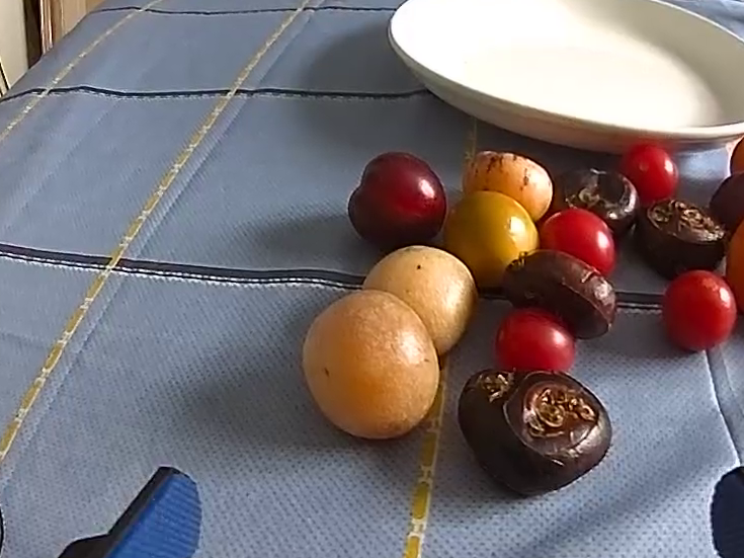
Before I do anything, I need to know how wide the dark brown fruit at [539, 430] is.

4.6 cm or so.

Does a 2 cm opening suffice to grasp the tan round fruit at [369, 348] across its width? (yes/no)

no

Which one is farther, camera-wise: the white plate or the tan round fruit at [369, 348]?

The white plate sits farther back.

